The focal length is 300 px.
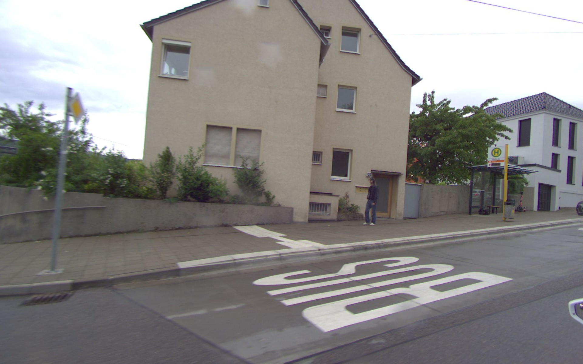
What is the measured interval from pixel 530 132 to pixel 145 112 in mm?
29703

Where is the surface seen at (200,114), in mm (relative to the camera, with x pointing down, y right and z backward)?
(-2577, -3587, -11501)

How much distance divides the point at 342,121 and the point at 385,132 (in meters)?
2.23

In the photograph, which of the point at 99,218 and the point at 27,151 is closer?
the point at 99,218

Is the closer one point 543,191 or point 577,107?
point 543,191

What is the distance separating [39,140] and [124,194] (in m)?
2.83

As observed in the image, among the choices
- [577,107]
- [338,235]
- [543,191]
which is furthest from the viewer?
[577,107]

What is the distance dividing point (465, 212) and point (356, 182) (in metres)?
6.84

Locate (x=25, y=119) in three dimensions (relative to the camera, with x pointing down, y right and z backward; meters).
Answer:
(-2.01, -8.65, -9.65)

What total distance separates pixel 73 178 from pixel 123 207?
1.53 m

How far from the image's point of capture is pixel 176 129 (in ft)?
37.3

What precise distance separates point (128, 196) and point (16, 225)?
2.86 meters

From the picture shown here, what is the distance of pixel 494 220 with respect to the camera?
12467 millimetres

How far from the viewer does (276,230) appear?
9.18 meters

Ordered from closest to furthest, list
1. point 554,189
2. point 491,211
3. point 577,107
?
point 491,211 → point 554,189 → point 577,107

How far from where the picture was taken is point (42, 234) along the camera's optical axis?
816 cm

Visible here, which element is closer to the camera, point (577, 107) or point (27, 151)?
point (27, 151)

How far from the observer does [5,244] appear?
7107 mm

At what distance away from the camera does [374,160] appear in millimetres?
14680

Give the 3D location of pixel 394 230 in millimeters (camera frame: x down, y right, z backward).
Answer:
(1407, 3209, -9476)

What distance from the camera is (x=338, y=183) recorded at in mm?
14441

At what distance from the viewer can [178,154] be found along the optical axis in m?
11.4

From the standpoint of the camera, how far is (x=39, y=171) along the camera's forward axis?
9520 mm
